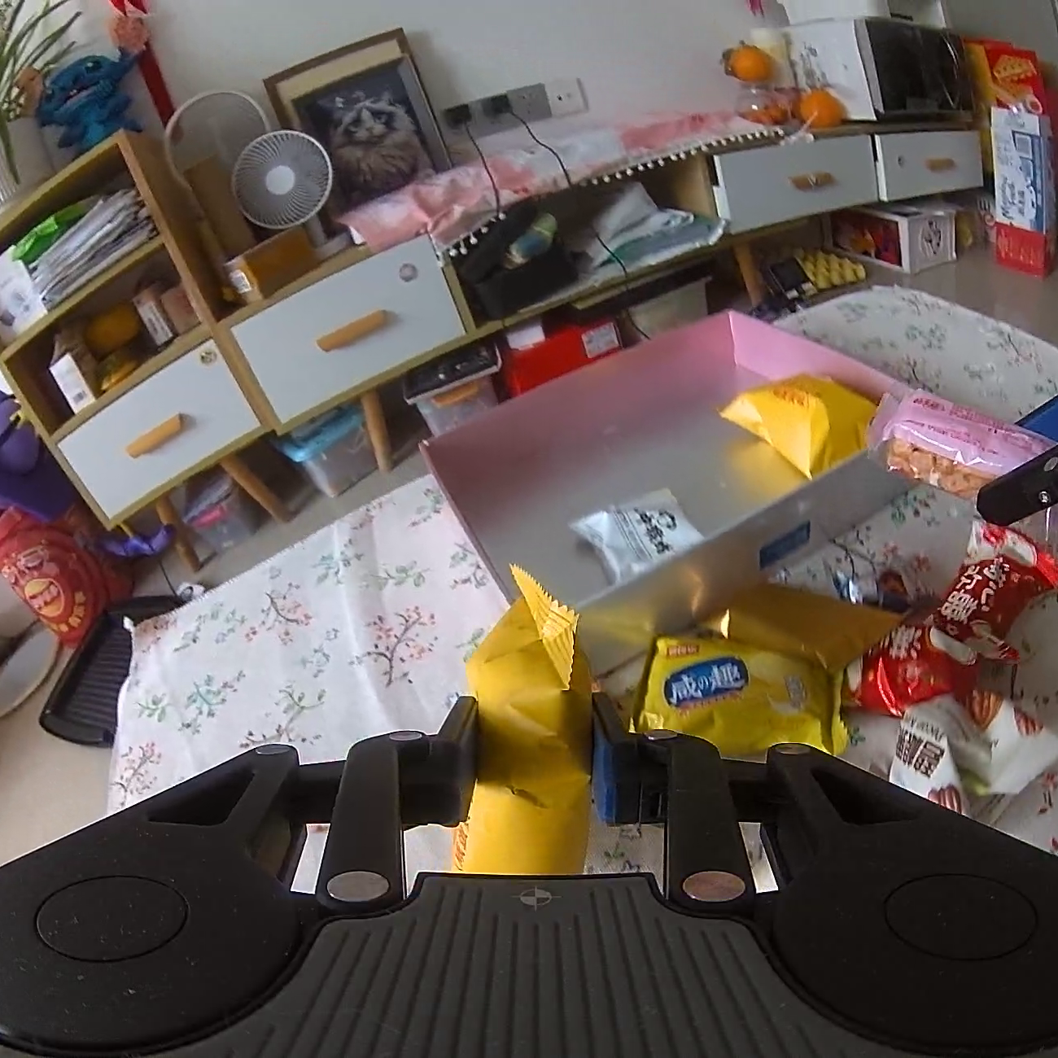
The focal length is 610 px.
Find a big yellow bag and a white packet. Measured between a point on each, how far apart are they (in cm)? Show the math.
Big yellow bag: pixel (530, 677), depth ≈ 12.9 cm
White packet: pixel (639, 534), depth ≈ 30.0 cm
Difference across the image ≈ 6.5 cm
Depth difference = 30.0 - 12.9 = 17.1 cm
Straight-line distance = √(difference across the image² + depth difference²) = √(6.5² + 17.1²) = 18.3 cm
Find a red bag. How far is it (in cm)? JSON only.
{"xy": [50, 567], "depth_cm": 95.4}
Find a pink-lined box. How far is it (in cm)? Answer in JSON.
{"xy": [634, 424], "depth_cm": 40.8}
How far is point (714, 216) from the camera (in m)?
1.019
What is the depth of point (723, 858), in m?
0.066
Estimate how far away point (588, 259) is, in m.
1.009
